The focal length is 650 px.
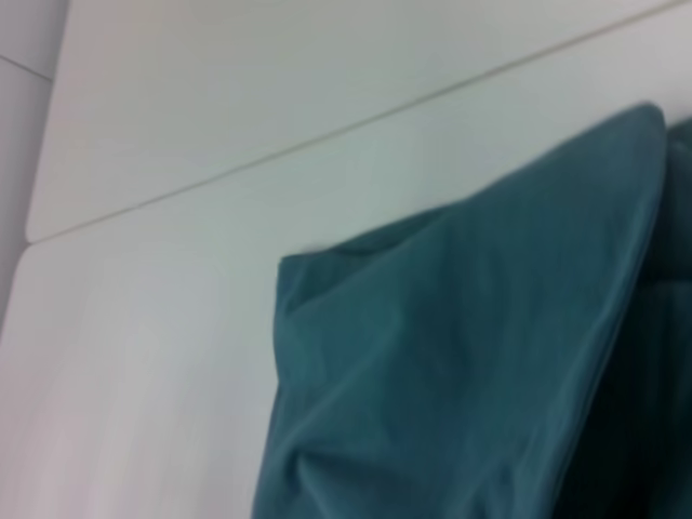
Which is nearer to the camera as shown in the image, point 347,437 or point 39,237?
point 347,437

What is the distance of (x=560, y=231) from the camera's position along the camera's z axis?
0.936 feet

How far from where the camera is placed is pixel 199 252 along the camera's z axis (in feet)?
1.603

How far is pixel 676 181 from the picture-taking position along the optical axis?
0.261 m

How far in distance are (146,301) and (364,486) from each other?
0.926 feet

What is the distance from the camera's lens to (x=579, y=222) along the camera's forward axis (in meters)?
0.281

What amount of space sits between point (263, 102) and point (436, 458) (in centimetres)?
29.9

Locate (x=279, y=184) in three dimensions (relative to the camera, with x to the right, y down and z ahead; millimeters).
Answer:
(-50, -53, 446)

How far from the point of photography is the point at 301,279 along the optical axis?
1.293 feet

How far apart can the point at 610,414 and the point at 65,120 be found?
66.3 cm

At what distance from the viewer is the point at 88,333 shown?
0.570m

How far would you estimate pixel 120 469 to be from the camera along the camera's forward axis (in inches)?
19.05

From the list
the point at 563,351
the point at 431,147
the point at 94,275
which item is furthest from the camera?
the point at 94,275

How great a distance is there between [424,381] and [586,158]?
4.88 inches

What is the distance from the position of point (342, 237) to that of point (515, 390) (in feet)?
0.501

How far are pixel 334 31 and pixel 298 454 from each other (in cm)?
28.1

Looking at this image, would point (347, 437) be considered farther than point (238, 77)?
No

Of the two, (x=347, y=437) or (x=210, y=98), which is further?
(x=210, y=98)

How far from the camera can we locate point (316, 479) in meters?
0.315

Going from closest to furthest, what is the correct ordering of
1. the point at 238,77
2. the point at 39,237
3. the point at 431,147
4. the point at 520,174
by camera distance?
1. the point at 520,174
2. the point at 431,147
3. the point at 238,77
4. the point at 39,237

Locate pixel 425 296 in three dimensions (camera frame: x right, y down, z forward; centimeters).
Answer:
(3.6, 1.7, 32.1)

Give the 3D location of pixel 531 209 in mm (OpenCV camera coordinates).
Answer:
(82, -24, 300)

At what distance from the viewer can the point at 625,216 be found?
0.265m
